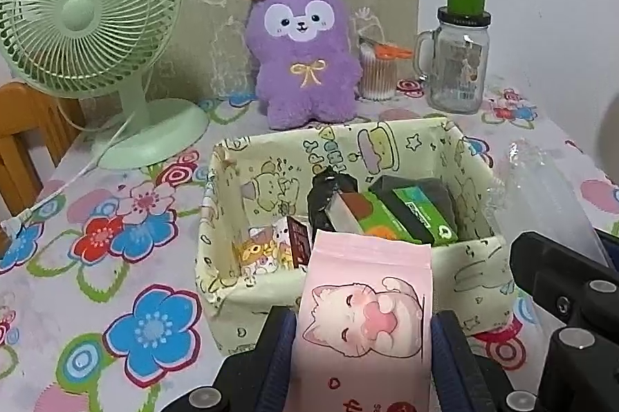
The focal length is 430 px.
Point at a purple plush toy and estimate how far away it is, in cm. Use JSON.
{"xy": [303, 52], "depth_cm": 50.2}
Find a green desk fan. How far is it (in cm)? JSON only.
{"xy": [92, 28], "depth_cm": 32.9}
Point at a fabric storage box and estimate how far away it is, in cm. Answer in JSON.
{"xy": [474, 283], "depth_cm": 24.4}
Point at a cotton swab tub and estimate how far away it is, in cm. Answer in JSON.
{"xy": [379, 70], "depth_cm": 57.5}
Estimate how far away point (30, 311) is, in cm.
29.6
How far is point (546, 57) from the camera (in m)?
0.691
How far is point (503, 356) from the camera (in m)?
0.277
